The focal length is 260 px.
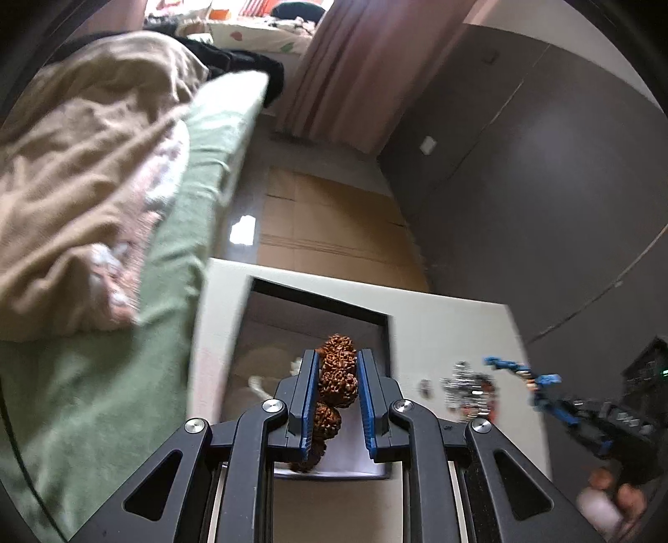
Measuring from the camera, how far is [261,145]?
115.2cm

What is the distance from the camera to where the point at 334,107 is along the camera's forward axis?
114.8cm

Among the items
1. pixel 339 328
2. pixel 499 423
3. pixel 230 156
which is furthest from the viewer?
pixel 230 156

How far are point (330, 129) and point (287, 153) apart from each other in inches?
12.34

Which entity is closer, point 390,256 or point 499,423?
point 499,423

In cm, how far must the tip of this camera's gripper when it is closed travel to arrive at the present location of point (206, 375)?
10.1

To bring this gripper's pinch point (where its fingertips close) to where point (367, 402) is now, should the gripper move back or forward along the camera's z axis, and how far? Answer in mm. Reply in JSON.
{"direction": "back", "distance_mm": 47}

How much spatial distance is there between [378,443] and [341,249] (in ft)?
2.927

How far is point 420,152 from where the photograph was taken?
1.128 meters

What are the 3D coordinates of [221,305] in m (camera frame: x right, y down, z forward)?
(-0.093, 0.012, 0.195)

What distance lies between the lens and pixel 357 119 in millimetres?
1239

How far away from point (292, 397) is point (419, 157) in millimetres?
1337

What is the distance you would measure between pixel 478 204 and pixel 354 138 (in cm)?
90.1

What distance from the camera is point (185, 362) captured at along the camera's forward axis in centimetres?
17.9

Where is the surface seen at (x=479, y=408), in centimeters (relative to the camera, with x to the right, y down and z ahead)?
(16.1, 13.3, 23.3)

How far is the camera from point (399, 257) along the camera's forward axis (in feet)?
3.443

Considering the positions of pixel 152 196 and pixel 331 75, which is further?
pixel 331 75

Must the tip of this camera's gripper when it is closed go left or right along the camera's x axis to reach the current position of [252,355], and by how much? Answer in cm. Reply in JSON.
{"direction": "left", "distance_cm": 5.2}

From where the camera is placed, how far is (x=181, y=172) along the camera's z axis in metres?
0.260

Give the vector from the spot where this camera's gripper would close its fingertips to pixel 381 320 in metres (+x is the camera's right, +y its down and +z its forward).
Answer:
(0.033, -0.013, 0.051)

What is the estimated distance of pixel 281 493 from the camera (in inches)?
5.25

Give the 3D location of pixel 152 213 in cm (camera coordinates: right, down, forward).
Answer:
(-18.7, -7.8, 20.5)

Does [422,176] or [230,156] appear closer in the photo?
[230,156]

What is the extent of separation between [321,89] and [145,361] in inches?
55.81

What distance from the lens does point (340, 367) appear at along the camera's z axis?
120 millimetres

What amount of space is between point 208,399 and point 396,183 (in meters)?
1.411

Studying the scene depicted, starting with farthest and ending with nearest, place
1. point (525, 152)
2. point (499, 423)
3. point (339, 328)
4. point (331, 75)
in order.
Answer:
point (331, 75)
point (525, 152)
point (499, 423)
point (339, 328)
